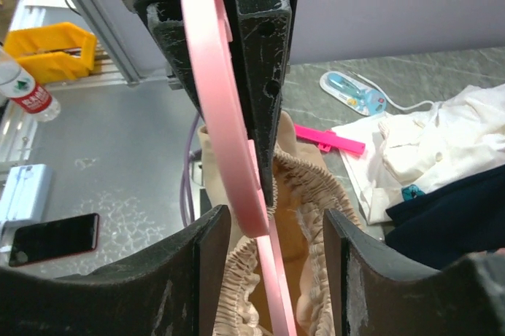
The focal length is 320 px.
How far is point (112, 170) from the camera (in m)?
0.653
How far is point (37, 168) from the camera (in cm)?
62.4
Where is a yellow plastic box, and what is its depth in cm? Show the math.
Pixel: (47, 42)
Edge pixels: (47, 26), (55, 82)
Apparent size = sqrt((55 - 47)^2 + (82 - 26)^2) = 57 px
True size: about 13.6 cm
Depth = focal length * true size / apparent size = 320 * 13.6 / 57 = 76.4 cm
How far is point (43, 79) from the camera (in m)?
0.744
